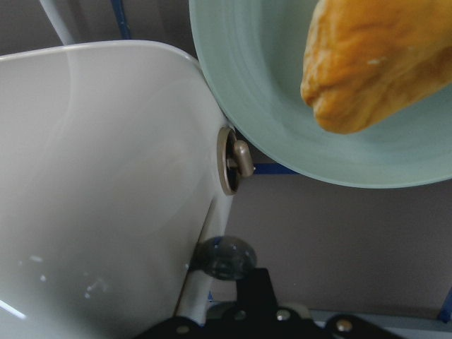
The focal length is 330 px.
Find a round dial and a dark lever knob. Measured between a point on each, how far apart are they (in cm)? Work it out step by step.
Round dial: at (236, 159), depth ≈ 18.8 cm
Dark lever knob: at (227, 258), depth ≈ 14.2 cm
Gap in the image plane ≈ 4.5 cm
Depth gap = 18.8 − 14.2 = 4.6 cm
Straight-line distance = √(gap in the image plane² + depth gap²) = √(4.5² + 4.6²) = 6.4 cm
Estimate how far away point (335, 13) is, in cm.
13.6
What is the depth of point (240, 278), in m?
0.14
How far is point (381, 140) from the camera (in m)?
0.20
